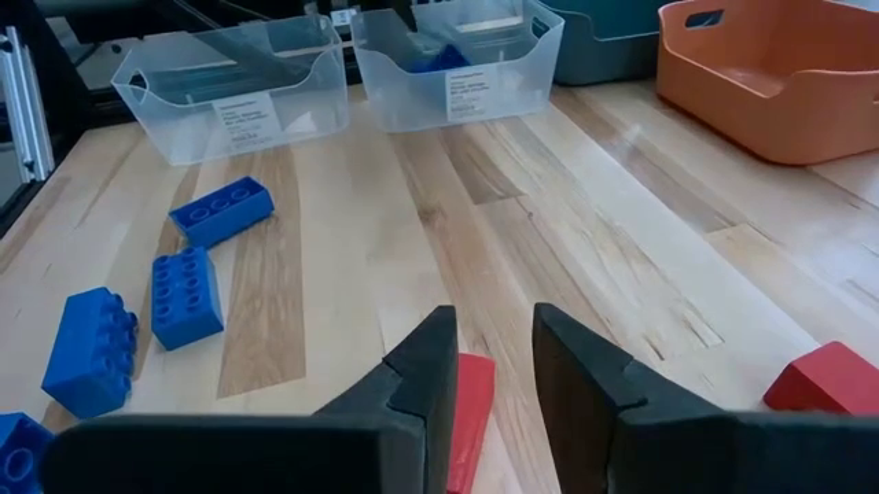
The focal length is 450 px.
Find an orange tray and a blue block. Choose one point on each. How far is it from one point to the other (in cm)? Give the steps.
Orange tray: pixel (771, 73), depth: about 46.3 cm
Blue block: pixel (87, 379), depth: about 21.0 cm
Offset in the image plane: about 56.4 cm
Depth offset = 46.3 - 21.0 = 25.3 cm
Straight-line distance = sqrt(offset in the image plane^2 + depth offset^2) = sqrt(56.4^2 + 25.3^2) = 61.8 cm
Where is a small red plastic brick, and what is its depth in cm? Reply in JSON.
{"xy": [828, 382], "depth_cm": 18.3}
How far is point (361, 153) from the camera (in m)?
0.41
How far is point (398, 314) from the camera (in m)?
0.27
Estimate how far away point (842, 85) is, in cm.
29.5
